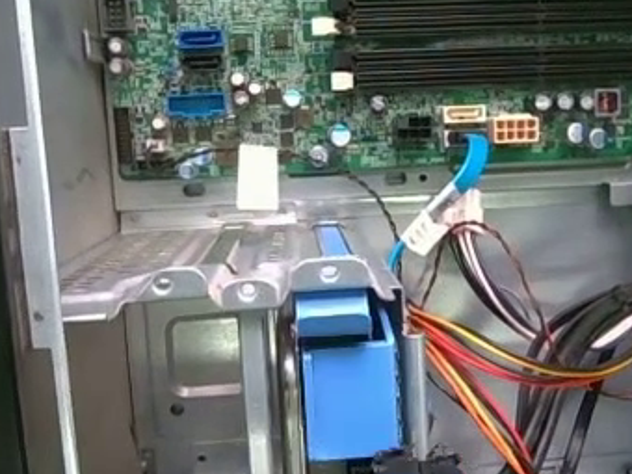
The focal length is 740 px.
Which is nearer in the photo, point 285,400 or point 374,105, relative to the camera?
point 285,400

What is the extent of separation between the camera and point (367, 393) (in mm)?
169

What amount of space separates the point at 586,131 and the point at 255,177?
14.6 centimetres

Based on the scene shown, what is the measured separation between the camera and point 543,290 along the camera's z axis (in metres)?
0.327

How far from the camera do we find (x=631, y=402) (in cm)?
33.8

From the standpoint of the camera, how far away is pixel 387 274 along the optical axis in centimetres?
18.3

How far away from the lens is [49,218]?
0.152 metres

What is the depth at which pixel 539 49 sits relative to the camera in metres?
0.294

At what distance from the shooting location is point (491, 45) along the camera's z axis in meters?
0.296

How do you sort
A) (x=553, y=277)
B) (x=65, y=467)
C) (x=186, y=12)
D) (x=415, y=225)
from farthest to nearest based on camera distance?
(x=553, y=277), (x=186, y=12), (x=415, y=225), (x=65, y=467)

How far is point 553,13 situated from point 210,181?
0.157m

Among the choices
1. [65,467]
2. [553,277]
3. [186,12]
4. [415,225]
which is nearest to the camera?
[65,467]

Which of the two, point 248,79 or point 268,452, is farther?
point 248,79

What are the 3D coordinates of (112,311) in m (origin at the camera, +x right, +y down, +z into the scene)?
(-0.045, 0.016, 0.165)

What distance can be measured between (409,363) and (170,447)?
18.8 cm

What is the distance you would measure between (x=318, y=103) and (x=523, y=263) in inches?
4.54

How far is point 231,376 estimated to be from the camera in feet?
1.086

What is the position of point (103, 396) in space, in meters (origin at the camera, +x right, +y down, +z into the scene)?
(-0.078, 0.059, 0.276)

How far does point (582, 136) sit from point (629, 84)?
0.030 m

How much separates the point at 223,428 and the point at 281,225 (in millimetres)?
103

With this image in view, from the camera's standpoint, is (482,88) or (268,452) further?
(482,88)

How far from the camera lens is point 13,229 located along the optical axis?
14.9 cm

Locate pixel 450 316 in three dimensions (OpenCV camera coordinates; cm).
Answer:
(5.9, 3.5, 31.9)
